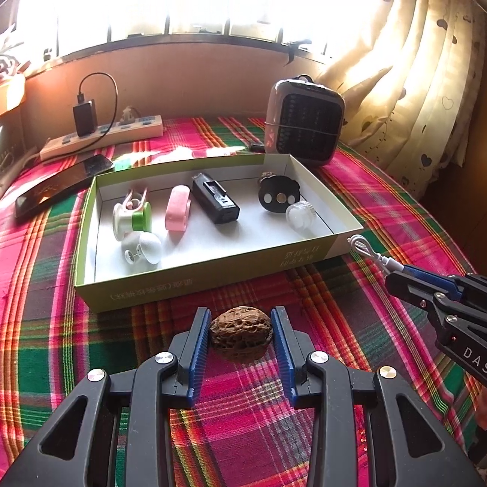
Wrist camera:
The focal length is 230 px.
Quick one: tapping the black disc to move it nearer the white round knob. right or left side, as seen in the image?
right
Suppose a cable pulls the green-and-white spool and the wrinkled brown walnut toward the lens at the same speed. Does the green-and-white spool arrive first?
no
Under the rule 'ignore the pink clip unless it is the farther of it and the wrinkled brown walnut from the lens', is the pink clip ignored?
no
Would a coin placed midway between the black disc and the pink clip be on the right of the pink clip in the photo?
yes
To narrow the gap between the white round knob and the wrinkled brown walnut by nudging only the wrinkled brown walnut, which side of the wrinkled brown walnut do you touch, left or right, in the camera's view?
right
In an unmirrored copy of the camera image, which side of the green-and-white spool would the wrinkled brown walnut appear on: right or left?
right
